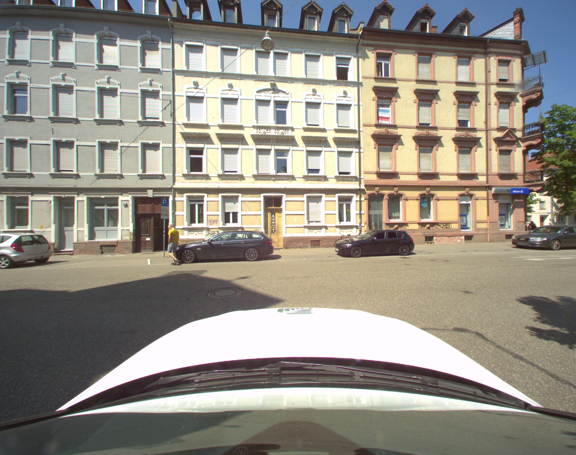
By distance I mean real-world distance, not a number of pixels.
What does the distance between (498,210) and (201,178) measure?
22858 millimetres

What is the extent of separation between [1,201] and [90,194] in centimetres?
512

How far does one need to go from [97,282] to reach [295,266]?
638cm

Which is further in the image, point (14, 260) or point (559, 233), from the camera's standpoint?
point (559, 233)

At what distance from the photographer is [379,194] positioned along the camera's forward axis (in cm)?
1653

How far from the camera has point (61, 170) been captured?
14.2m

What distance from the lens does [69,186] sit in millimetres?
13875

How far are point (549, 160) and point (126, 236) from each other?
108 ft

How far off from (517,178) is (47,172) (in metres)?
34.2

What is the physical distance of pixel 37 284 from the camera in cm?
631

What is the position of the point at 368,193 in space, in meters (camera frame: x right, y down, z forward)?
(5.78, -2.43, 16.22)

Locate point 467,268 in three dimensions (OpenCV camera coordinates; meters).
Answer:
(6.03, 1.41, 7.38)

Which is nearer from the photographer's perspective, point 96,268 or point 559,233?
point 96,268

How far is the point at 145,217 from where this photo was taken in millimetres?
14741

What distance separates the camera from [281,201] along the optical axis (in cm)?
1817

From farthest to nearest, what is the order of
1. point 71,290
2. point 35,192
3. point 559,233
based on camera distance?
point 35,192
point 559,233
point 71,290

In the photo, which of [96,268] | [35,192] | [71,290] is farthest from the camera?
[35,192]

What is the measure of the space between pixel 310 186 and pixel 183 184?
28.9 feet

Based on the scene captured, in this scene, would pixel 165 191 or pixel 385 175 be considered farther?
pixel 385 175

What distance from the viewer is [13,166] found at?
13.8m

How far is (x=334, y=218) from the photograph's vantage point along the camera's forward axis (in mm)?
15934

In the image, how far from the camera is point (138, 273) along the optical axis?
7835 mm

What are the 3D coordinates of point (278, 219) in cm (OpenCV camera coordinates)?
(-100, -50, 1577)
